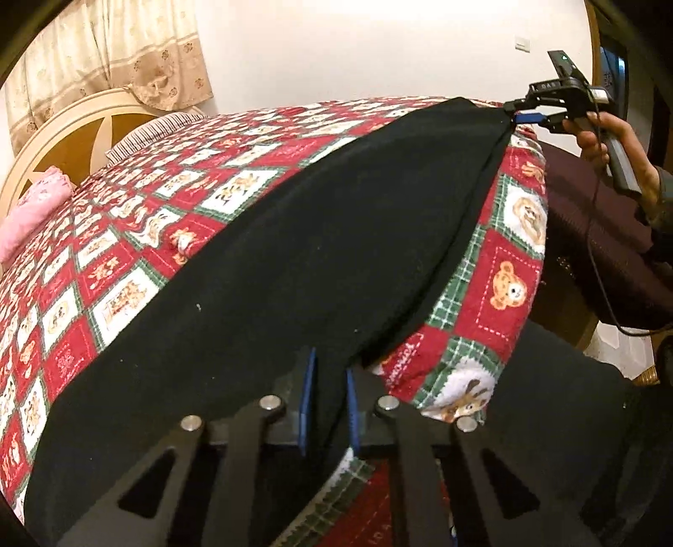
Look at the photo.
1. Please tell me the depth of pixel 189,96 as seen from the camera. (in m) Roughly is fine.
Roughly 1.21m.
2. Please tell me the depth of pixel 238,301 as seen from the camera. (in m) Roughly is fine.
Roughly 0.14m.
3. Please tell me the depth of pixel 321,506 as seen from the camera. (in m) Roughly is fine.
Roughly 0.09m.
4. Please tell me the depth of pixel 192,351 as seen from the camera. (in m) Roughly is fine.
Roughly 0.13m.
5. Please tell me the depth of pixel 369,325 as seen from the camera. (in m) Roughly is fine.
Roughly 0.13m.
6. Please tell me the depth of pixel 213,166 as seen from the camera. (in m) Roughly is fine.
Roughly 0.36m.
